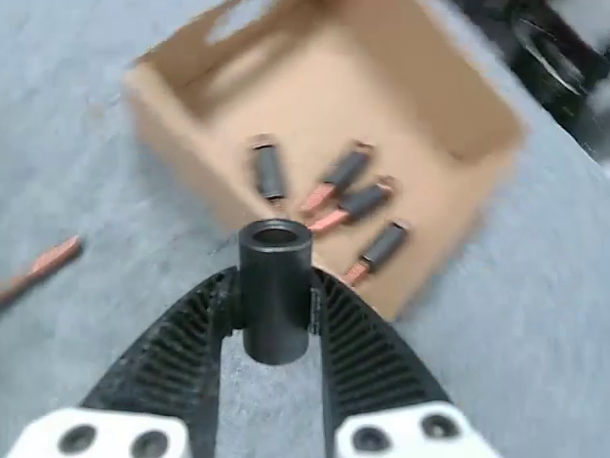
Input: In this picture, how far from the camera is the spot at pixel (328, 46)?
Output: Estimated at 34.3 centimetres.
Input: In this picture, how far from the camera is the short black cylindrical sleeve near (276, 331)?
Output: Estimated at 12.7 centimetres.
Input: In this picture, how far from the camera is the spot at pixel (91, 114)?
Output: Estimated at 27.7 centimetres.
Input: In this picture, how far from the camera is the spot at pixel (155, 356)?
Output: Estimated at 9.6 centimetres.
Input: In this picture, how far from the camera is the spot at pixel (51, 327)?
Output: Estimated at 24.7 centimetres.
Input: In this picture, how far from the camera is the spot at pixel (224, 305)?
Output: Estimated at 11.9 centimetres.
